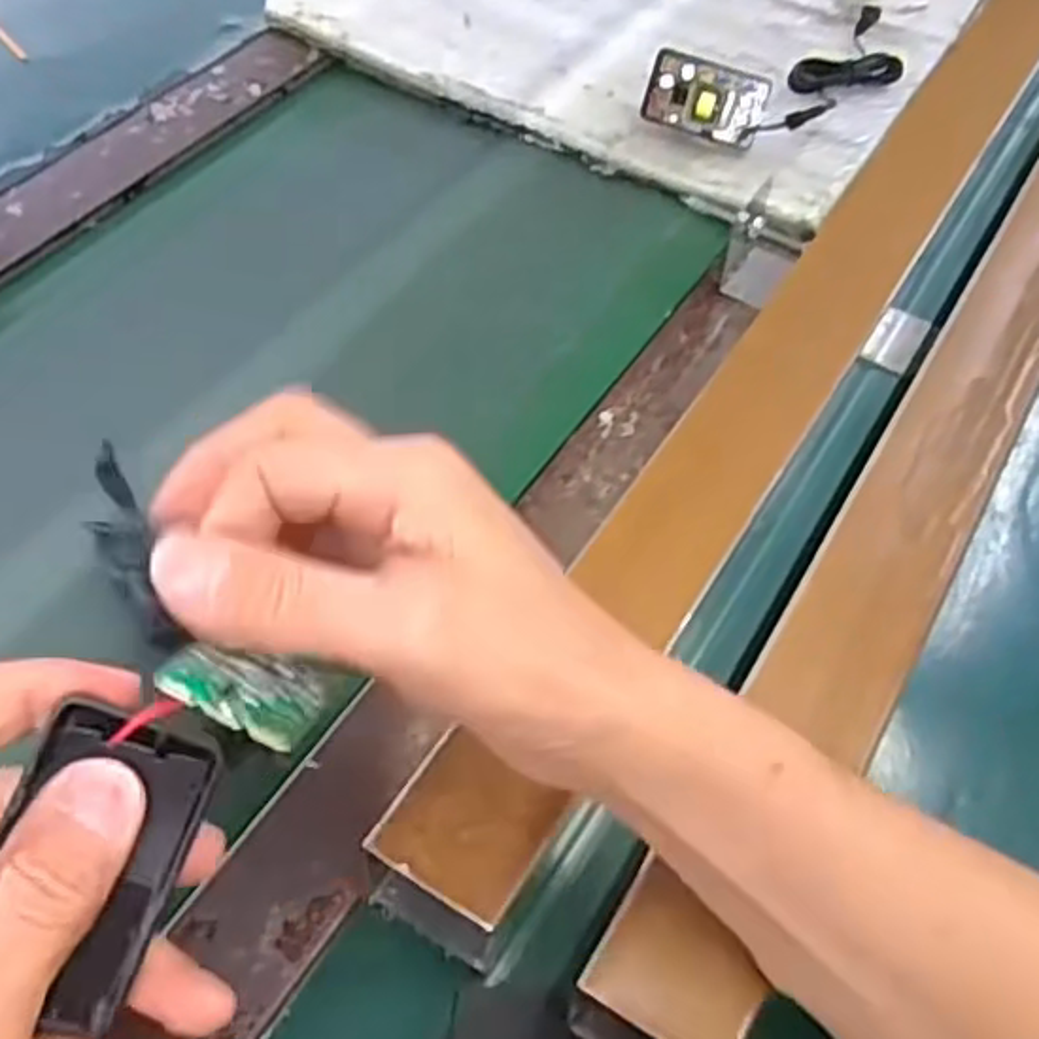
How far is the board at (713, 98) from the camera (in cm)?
64.0
